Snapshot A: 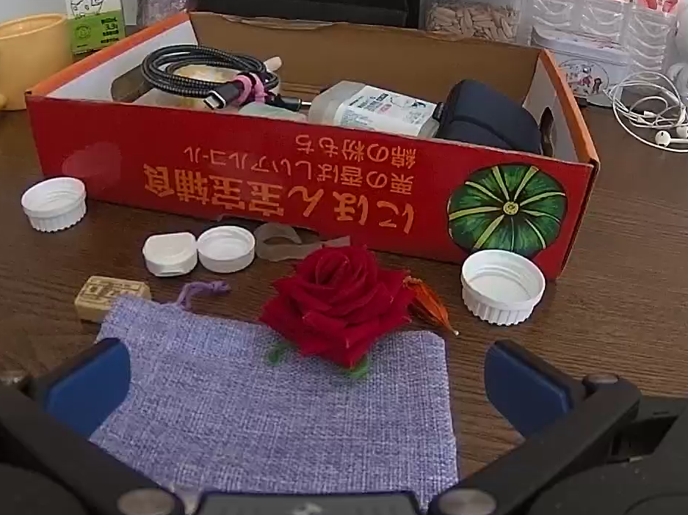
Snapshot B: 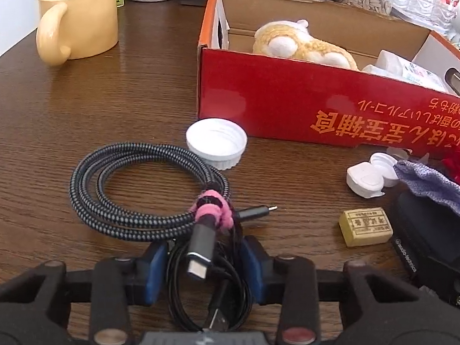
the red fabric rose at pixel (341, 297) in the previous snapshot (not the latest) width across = 4.6 centimeters
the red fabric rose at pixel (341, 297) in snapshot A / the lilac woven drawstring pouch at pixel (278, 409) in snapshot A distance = 4.9 centimeters
